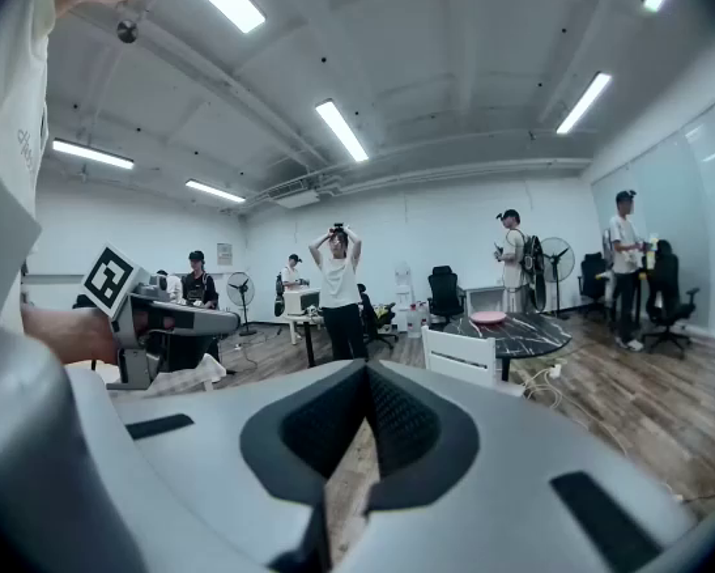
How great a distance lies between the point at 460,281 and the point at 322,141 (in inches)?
140.94

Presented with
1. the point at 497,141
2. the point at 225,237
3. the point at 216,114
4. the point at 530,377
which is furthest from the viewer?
the point at 225,237

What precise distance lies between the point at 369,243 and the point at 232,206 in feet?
11.87

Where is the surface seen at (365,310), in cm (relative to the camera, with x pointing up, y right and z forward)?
(-32.6, 10.3, 263.9)

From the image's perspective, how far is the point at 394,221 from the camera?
3.64m

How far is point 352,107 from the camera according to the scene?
232.6 cm

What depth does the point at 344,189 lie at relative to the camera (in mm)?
3440

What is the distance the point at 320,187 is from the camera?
11.716ft

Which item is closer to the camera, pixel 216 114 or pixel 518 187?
pixel 216 114

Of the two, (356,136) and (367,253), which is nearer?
(356,136)

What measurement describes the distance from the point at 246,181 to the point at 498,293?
18.389ft

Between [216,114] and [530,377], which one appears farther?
[216,114]

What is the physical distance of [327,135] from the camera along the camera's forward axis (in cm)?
285.9

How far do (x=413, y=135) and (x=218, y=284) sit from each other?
18.304ft

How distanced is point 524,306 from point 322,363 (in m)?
2.63

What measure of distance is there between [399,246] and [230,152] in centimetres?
356.7

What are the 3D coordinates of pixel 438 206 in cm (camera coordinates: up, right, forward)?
(148.6, 151.2, 332.1)

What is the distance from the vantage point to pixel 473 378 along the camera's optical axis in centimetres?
69.8

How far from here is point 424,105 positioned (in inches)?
90.68

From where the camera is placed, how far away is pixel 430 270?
135.87 inches

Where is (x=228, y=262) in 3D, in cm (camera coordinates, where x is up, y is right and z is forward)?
(57.8, -340.9, 467.9)

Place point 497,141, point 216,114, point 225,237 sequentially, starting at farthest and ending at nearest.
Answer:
point 225,237 > point 497,141 > point 216,114

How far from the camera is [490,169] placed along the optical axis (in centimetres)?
255.8
